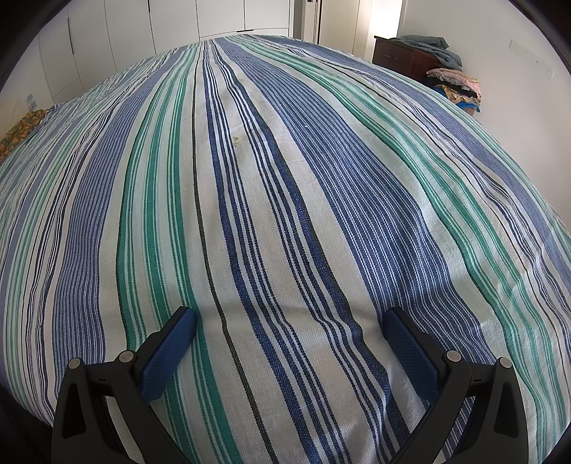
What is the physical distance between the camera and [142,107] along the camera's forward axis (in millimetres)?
230

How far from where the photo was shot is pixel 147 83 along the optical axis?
0.321 m

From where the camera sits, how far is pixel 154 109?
0.217m

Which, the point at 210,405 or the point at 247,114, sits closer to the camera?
the point at 210,405

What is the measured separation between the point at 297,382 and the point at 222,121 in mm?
220

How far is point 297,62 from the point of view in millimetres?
317

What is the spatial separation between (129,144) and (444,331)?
0.317 m

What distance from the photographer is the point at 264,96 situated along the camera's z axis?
0.216 m

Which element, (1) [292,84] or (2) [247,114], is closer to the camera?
(2) [247,114]

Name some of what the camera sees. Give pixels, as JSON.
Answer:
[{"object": "dark wooden cabinet", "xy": [403, 57]}]

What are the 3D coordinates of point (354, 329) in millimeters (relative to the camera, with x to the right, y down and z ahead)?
(33, 43, 103)

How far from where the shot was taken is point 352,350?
9.6 centimetres

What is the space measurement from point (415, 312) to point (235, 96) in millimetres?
281

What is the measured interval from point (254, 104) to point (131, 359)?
0.248 metres

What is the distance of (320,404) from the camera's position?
82 millimetres

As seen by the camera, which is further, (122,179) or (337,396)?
(122,179)

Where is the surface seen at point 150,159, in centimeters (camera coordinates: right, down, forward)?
(-12.5, -7.7, 15.8)

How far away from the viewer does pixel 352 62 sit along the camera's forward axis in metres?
0.348
